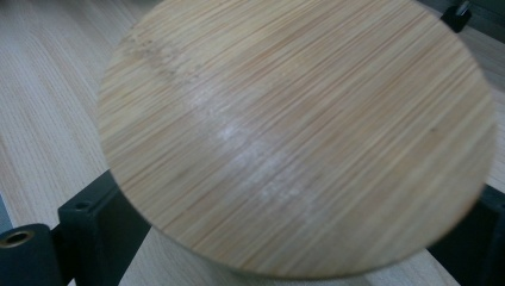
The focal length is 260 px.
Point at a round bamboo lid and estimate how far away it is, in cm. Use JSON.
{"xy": [298, 130], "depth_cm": 4.1}
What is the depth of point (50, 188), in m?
0.120
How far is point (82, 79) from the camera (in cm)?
15.5
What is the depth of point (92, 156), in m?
0.128
